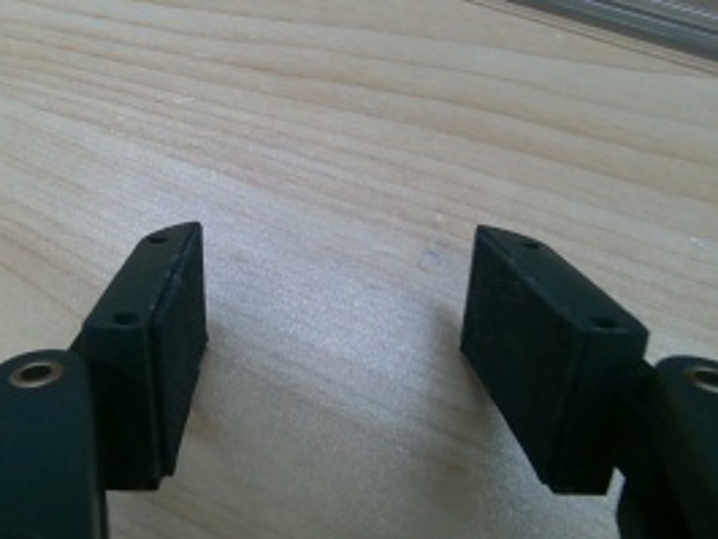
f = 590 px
closer to camera (the point at [442, 41] vs the point at [304, 318]) = the point at [304, 318]
the point at [277, 320] distance from viewpoint = 0.11 metres
camera-to-point at [600, 212] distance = 0.13 metres
